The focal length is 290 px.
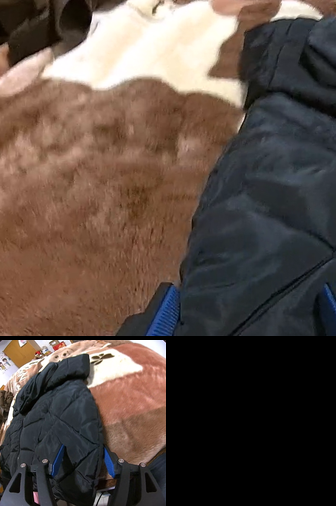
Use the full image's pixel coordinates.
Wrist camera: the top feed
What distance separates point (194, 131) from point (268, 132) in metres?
0.086

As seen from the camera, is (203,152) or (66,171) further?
(203,152)

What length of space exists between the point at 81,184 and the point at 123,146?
0.068 meters

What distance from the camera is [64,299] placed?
14.8 centimetres

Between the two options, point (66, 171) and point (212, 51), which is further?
point (212, 51)

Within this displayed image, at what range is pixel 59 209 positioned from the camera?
194 millimetres

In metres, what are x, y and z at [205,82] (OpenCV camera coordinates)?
(0.038, -0.098, 0.321)

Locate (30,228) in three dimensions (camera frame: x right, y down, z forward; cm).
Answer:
(-9.9, 3.7, 18.6)

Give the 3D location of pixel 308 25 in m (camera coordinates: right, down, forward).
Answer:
(0.141, -0.165, 0.269)

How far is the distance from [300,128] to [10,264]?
0.750 ft

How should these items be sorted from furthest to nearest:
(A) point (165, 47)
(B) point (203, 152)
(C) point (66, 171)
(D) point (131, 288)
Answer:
(A) point (165, 47) → (B) point (203, 152) → (C) point (66, 171) → (D) point (131, 288)

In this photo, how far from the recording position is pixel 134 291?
0.147 m

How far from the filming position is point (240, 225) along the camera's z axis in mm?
129

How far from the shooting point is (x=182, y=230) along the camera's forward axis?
166 mm

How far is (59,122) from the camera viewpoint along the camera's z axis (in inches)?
11.69

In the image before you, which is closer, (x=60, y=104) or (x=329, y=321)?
(x=329, y=321)

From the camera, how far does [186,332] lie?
99 mm

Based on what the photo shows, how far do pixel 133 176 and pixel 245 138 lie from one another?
8.1 cm

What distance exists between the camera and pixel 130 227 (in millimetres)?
173

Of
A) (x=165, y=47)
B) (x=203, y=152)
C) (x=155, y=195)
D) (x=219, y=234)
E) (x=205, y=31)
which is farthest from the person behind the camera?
(x=205, y=31)

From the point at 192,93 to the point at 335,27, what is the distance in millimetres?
168

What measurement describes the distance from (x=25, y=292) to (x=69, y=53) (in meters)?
0.337

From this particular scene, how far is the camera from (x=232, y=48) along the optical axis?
0.384m
